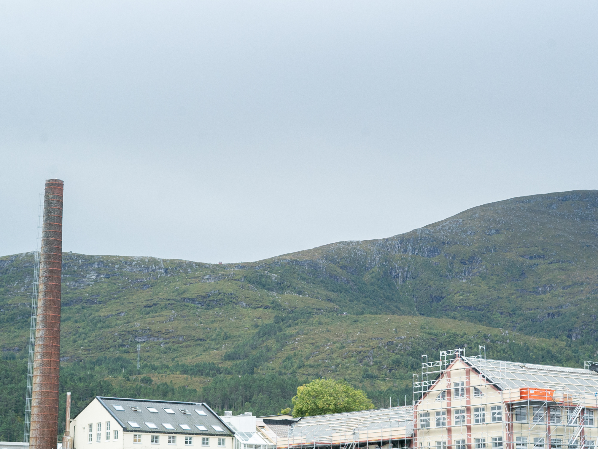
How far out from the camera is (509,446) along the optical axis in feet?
254

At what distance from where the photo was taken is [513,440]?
77267 mm

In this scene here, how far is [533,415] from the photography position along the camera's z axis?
78.4 metres

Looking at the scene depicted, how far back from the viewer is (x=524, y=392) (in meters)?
76.4

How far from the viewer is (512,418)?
78.2 metres

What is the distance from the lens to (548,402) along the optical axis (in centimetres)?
7769

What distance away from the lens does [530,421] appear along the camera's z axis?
254 ft

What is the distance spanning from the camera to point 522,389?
76495mm

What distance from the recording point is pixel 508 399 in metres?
77.6
